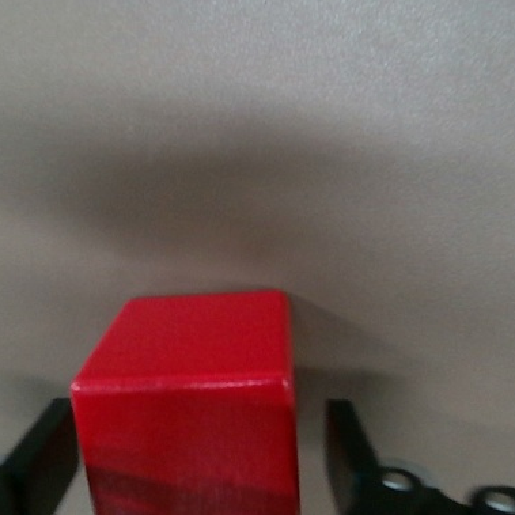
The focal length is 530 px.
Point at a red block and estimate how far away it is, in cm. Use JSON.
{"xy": [184, 393], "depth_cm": 11.0}
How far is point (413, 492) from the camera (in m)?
0.106
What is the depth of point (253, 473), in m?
0.114
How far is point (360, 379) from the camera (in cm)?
15.7
